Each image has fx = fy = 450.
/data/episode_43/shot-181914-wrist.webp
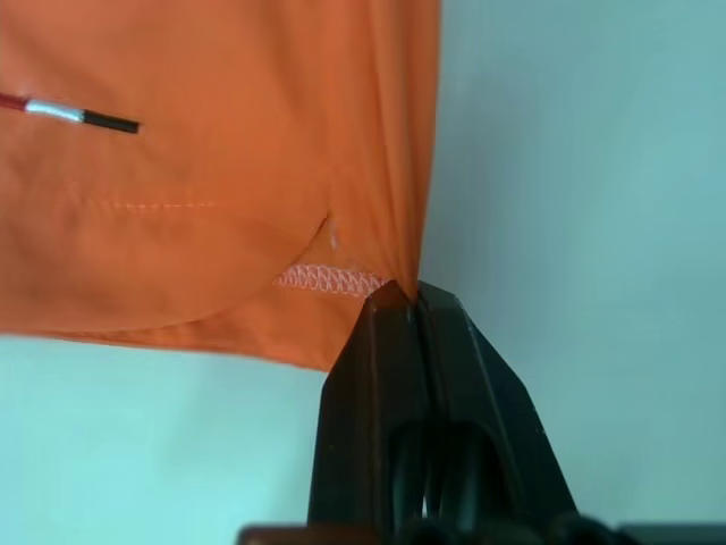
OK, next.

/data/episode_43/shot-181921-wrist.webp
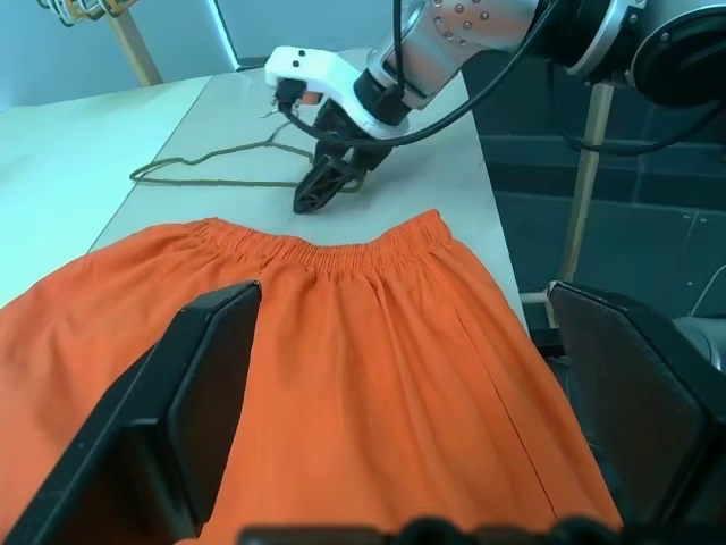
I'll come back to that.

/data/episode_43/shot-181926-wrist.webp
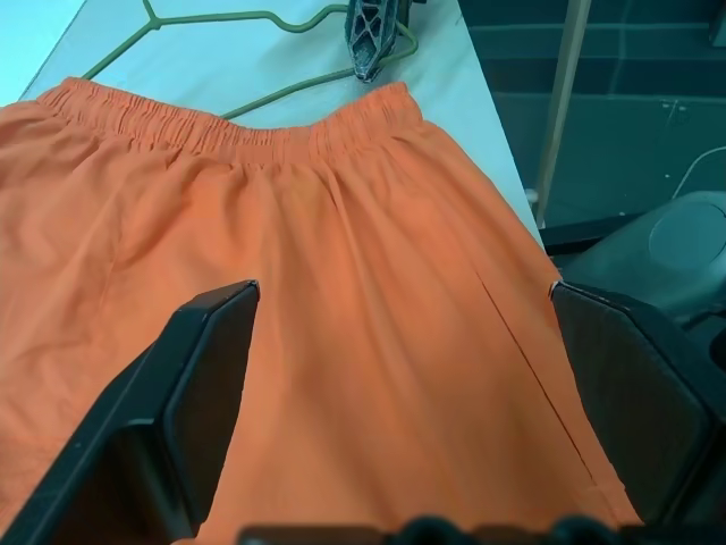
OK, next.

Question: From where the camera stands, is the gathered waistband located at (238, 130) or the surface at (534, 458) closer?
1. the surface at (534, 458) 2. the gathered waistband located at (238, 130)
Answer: 1

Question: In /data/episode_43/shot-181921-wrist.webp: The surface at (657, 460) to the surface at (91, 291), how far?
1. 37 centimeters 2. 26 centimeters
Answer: 1

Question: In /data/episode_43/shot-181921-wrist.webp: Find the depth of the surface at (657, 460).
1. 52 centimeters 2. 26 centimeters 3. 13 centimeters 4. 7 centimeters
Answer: 4

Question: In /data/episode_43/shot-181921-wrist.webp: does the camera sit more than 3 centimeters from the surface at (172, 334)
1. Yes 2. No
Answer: 1

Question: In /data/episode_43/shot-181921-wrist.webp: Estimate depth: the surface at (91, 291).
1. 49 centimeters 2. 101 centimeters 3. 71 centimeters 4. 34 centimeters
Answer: 4

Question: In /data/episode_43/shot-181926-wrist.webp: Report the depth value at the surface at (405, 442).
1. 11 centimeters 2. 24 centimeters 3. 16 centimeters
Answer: 3

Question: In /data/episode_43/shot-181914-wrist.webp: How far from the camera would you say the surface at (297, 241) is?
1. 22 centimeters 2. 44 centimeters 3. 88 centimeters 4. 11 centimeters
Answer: 4

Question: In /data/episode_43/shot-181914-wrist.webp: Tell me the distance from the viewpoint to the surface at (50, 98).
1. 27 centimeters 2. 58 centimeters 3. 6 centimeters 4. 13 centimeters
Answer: 4

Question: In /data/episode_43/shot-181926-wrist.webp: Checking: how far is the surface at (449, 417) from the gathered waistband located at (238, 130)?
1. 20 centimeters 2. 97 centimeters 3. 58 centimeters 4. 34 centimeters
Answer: 1

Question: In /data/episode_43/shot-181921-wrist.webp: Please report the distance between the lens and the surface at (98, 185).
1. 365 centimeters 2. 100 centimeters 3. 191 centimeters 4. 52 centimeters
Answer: 4

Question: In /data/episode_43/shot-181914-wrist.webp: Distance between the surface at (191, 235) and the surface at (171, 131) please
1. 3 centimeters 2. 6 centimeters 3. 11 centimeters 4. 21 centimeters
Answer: 1

